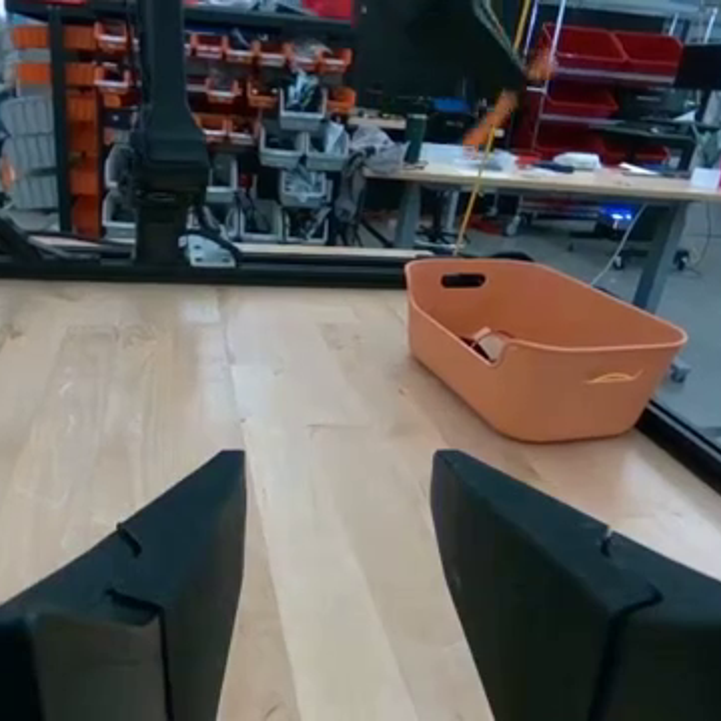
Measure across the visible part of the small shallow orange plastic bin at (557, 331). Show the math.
Actual size ≈ 20.2 cm
Opposite edges: (408, 296), (643, 404)
Size in pixels = √((643 - 408)² + (404 - 296)²) = 259 px
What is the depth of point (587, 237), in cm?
434.3
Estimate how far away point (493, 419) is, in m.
0.456
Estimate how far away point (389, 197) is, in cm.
262.9
